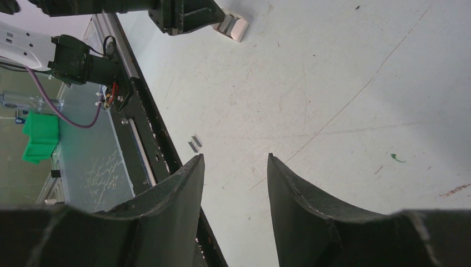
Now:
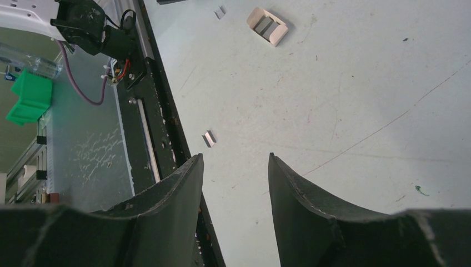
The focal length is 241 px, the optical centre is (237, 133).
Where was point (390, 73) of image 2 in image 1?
[349, 44]
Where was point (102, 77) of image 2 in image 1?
[96, 104]
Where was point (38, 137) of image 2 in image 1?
[52, 172]
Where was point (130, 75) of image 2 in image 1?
[119, 97]
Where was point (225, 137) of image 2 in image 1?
[208, 140]
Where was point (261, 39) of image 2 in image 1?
[226, 38]
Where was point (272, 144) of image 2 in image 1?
[252, 138]
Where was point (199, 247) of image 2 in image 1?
[202, 252]
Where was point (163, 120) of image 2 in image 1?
[153, 135]
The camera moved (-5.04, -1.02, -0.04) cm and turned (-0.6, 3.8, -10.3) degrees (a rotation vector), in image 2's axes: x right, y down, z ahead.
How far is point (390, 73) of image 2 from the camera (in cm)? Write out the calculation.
Match in image 1: (349, 44)
Lens distortion: small
Without the rotation = (349, 44) rotated by (0.6, -3.8, 10.3) degrees = (344, 63)
Parallax in x = 344 - 390 = -46 px
Pixels from centre = 344 - 237 = 107 px
Depth = (focal length * move right - pixels from centre * move ahead) / parallax = (241 * (-5.04) - 107 * (-0.04)) / (-46) = (-1214.64 - (-4.28)) / (-46) = -1210.36 / (-46) = 26.3 cm
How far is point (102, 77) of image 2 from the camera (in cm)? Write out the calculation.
Match in image 1: (96, 104)
Lens distortion: small
Without the rotation = (96, 104) rotated by (0.6, -3.8, 10.3) degrees = (82, 73)
Parallax in x = 82 - 102 = -20 px
Pixels from centre = 82 - 237 = -155 px
Depth = (focal length * move right - pixels from centre * move ahead) / parallax = (241 * (-5.04) - (-155) * (-0.04)) / (-20) = (-1214.64 - 6.2) / (-20) = -1220.84 / (-20) = 61.0 cm
